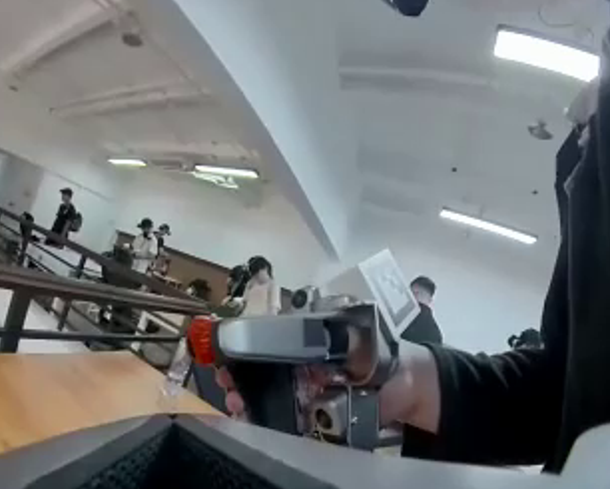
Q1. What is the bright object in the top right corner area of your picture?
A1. It is a lit rectangular ceiling light.

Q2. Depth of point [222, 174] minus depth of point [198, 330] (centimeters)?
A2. 437.4 centimetres

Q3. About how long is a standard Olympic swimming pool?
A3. A standard Olympic swimming pool is 50 metres long.

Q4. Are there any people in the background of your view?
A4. Yes, there are several.

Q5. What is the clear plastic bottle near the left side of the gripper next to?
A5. The clear bottle is next to the red-orange part of the metal device.

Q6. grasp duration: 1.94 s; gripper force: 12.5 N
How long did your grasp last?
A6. The grasp lasted 1.94 s.

